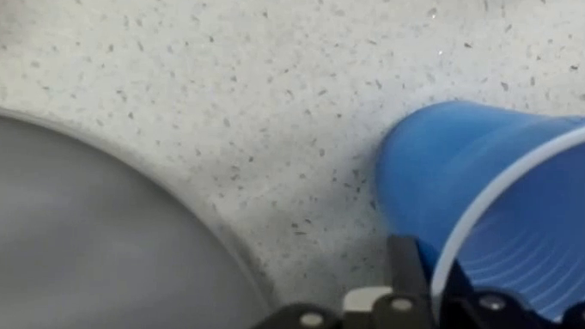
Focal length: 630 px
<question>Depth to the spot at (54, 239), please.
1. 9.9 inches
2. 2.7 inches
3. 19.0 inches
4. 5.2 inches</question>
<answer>1.</answer>
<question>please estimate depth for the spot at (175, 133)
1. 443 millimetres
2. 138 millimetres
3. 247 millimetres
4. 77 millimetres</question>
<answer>3.</answer>
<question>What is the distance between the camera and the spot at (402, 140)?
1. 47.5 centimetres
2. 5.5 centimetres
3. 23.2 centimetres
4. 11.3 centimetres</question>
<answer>3.</answer>
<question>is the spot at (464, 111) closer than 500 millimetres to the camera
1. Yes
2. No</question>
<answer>1.</answer>
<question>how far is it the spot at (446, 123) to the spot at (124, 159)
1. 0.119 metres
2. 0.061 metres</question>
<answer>1.</answer>
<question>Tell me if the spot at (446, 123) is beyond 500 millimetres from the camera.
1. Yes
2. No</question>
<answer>2.</answer>
